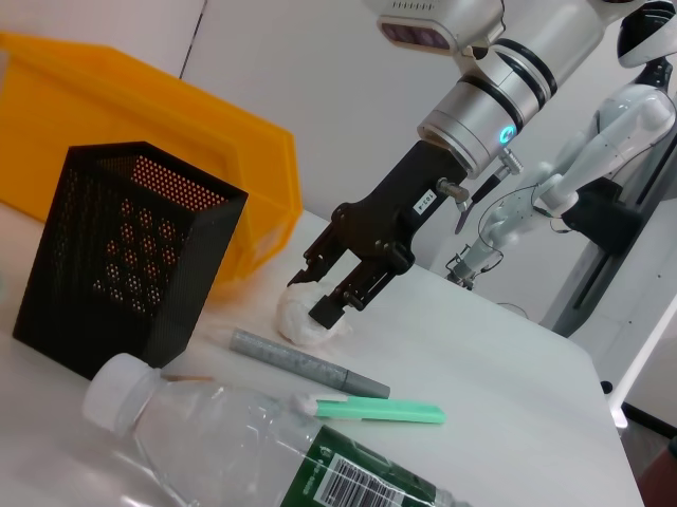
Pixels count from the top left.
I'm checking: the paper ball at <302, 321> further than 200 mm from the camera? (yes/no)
Yes.
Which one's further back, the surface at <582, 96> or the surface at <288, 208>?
The surface at <582, 96>.
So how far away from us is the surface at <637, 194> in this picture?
1893 mm.
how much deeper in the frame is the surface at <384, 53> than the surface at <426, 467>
393 mm.
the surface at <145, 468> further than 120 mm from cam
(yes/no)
Yes.
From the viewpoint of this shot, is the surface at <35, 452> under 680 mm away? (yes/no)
Yes.
